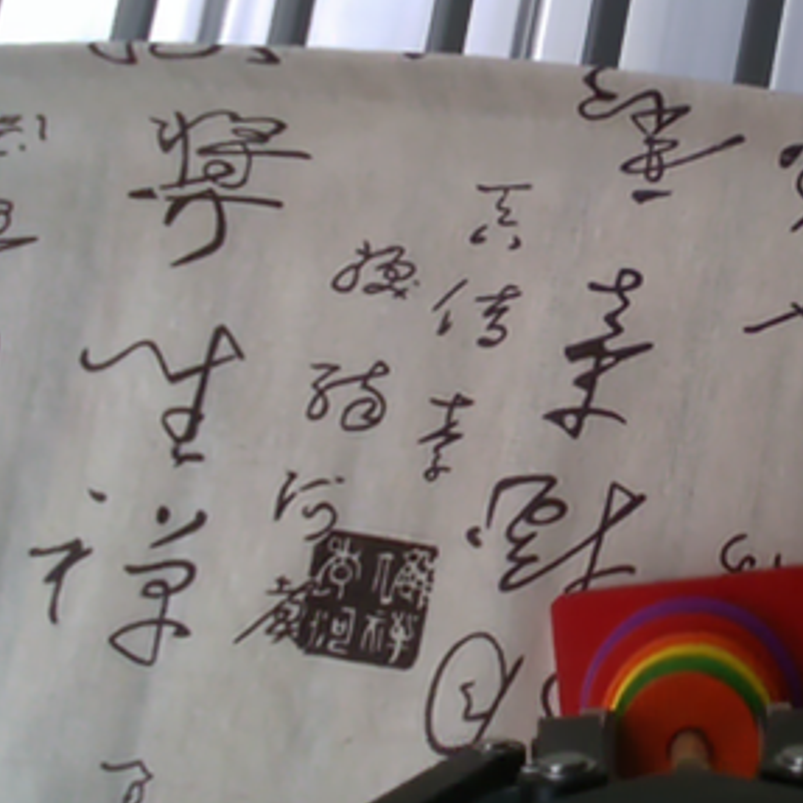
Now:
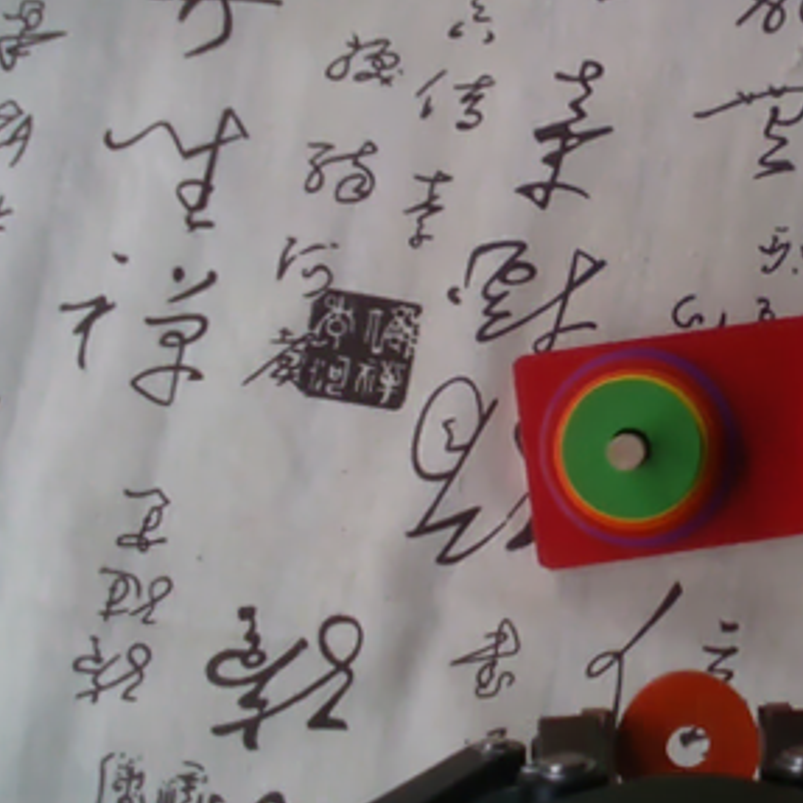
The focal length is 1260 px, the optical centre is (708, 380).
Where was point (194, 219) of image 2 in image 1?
[181, 452]
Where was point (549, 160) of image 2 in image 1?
[582, 382]
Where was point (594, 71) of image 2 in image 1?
[632, 280]
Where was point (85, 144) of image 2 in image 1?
[58, 365]
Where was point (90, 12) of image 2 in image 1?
[65, 215]
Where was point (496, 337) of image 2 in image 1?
[521, 585]
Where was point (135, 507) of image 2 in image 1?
[114, 783]
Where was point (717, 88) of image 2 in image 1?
[770, 299]
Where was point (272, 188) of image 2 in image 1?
[270, 416]
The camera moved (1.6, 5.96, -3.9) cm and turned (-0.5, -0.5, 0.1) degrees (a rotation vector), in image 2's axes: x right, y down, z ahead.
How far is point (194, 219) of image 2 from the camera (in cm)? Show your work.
In image 1: (181, 452)
Lens distortion: small
Without the rotation = (181, 452) rotated by (0.5, 0.5, -0.1) degrees = (194, 442)
Disparity in y = 442 - 219 = 223 px
Pixels from centre = 442 - 380 = 62 px
Depth = (focal length * move down - pixels from centre * move ahead) / disparity = (1260 * 5.96 - 62 * (-3.9)) / 223 = (7509.6 - (-241.8)) / 223 = 7751.4 / 223 = 34.8 cm
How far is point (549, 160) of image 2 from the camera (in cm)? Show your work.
In image 1: (582, 382)
Lens distortion: small
Without the rotation = (582, 382) rotated by (0.5, 0.5, -0.1) degrees = (593, 371)
Disparity in y = 371 - 160 = 211 px
Pixels from centre = 371 - 380 = -9 px
Depth = (focal length * move down - pixels from centre * move ahead) / disparity = (1260 * 5.96 - (-9) * (-3.9)) / 211 = (7509.6 - 35.1) / 211 = 7474.5 / 211 = 35.4 cm
